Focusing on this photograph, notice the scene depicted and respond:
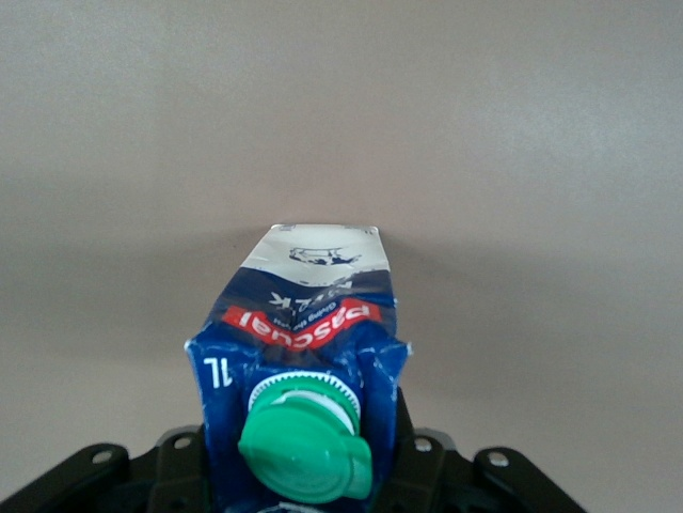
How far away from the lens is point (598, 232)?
299 millimetres

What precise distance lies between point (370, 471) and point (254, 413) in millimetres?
36

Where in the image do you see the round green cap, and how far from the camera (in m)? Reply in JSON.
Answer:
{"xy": [307, 451], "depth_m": 0.112}

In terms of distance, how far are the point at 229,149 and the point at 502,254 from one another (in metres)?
0.20

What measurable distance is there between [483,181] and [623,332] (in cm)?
17.1

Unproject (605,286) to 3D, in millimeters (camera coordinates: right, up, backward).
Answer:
(198, -22, -311)

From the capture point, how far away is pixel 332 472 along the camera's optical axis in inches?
4.45

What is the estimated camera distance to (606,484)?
1.180 ft

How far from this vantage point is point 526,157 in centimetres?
28.2

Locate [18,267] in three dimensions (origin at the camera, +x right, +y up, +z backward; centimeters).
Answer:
(-22.3, -0.7, -28.0)

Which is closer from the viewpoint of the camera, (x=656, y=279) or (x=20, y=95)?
(x=20, y=95)

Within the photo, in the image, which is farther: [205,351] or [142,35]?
[142,35]

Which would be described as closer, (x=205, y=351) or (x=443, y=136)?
(x=205, y=351)

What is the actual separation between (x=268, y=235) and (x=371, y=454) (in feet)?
0.55

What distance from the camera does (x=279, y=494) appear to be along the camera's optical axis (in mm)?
125

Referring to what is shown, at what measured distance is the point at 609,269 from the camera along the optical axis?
1.008 feet

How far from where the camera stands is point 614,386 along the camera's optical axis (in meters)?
0.33

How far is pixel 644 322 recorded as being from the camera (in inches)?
12.62
